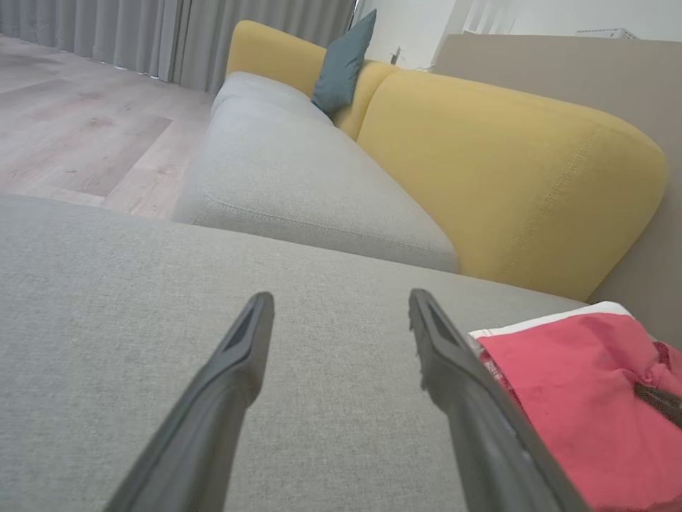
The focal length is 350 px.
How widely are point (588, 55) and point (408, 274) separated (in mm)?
968

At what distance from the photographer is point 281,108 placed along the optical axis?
54.91 inches

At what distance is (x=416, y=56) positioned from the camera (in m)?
1.925

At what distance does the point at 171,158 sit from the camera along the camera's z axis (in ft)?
5.155

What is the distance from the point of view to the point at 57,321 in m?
0.219

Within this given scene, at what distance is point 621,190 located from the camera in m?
0.645

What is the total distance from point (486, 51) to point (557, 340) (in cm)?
147.4

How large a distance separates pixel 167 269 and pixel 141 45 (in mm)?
3646

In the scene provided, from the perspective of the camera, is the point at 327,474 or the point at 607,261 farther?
the point at 607,261

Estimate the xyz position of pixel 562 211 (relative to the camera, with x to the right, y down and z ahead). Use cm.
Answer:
(41.2, -8.3, 64.6)

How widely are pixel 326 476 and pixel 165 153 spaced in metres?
1.731

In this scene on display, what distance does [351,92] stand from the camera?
67.70 inches

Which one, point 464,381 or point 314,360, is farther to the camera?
point 314,360

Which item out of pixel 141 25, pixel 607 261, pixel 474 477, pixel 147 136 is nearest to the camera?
pixel 474 477

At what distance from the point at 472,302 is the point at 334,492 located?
1.034ft

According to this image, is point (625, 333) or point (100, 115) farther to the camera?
point (100, 115)

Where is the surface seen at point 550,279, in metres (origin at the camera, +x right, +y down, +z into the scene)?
(0.441, 0.049, 0.727)

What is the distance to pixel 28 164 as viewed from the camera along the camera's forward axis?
1.113 meters

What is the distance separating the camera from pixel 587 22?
4.208 feet

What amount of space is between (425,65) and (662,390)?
6.242 ft

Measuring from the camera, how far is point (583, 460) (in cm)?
21.2

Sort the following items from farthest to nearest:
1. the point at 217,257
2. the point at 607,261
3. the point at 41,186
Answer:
1. the point at 41,186
2. the point at 607,261
3. the point at 217,257

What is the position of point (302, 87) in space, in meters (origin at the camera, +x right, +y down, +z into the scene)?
(-0.284, -1.261, 2.638)
